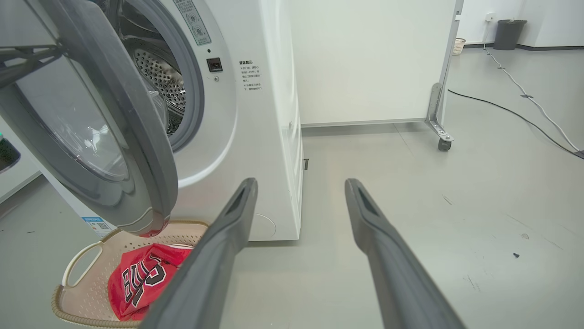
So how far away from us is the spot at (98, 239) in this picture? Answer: approx. 25.9 inches
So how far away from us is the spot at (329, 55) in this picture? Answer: approx. 32.1 inches
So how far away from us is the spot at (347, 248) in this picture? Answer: approx. 21.1 inches
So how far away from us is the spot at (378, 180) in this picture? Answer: approx. 29.0 inches
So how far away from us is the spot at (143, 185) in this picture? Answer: approx. 9.2 inches
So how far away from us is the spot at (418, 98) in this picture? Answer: approx. 34.5 inches
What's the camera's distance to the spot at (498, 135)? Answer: approx. 35.0 inches
